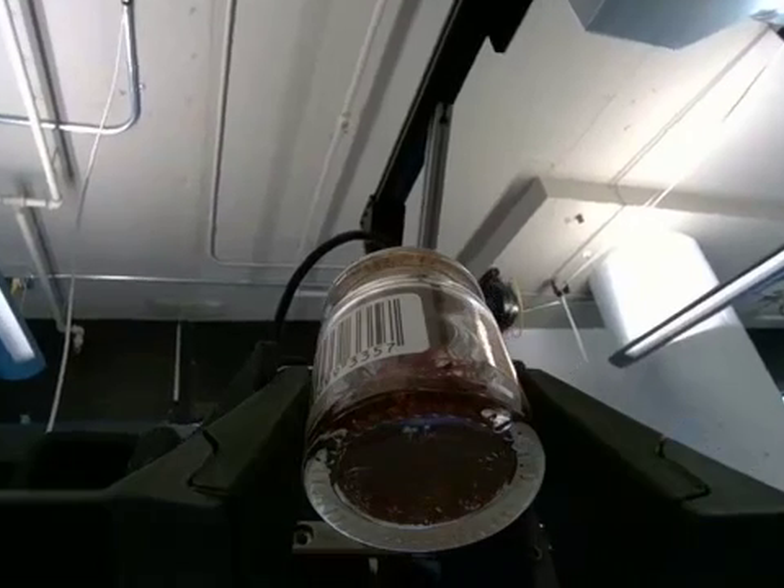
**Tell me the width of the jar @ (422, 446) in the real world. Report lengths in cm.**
Measured across, the jar @ (422, 446) comes to 3.6 cm.

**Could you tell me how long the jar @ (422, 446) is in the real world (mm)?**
In the real world, the longest dimension of the jar @ (422, 446) is about 62 mm.

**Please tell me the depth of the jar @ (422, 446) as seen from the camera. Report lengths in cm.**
Looking through the camera, the jar @ (422, 446) is about 8.4 cm away.

